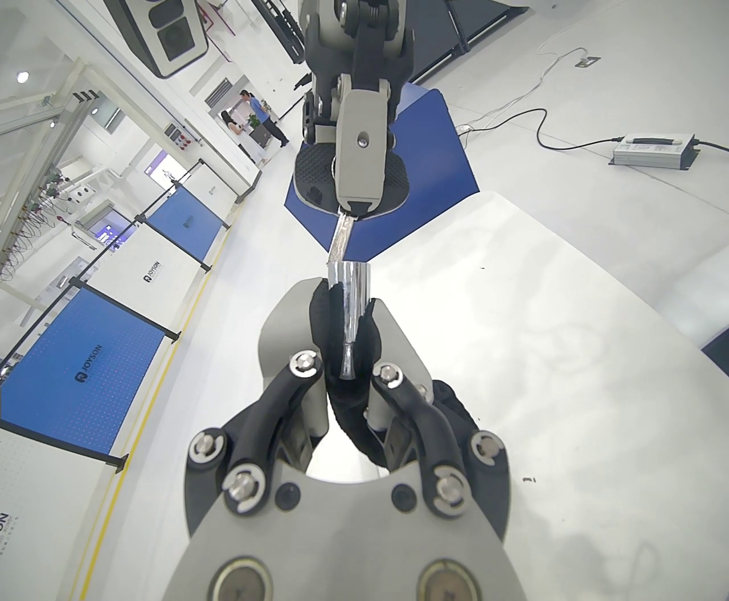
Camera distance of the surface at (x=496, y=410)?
32.6 cm
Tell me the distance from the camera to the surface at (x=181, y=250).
406.8 cm
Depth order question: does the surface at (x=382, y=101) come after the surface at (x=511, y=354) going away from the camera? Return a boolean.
False
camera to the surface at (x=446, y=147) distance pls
58.3 cm
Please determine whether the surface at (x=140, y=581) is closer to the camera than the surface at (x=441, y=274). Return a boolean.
False
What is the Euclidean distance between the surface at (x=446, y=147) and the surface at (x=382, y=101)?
57.4 cm
